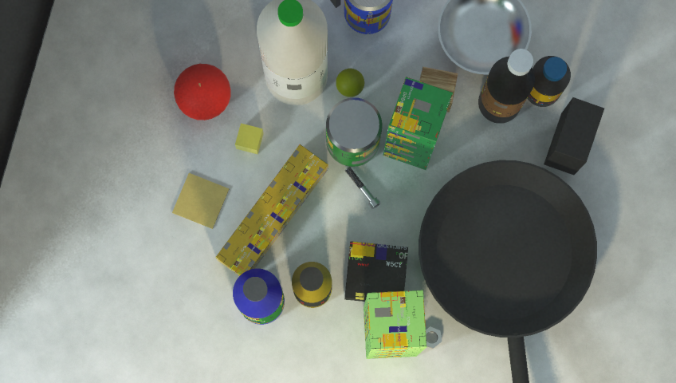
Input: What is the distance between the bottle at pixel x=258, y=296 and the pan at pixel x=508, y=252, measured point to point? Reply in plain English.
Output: Best guess: 0.38 meters.
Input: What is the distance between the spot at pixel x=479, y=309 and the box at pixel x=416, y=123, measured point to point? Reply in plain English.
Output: Best guess: 0.31 meters.
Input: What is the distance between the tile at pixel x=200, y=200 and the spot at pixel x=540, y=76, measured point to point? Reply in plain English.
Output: Best guess: 0.49 meters.
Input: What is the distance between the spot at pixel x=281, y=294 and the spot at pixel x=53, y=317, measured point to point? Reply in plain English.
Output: Best guess: 0.34 meters.
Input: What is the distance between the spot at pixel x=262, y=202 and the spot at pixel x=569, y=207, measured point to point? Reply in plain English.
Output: Best guess: 0.42 meters.
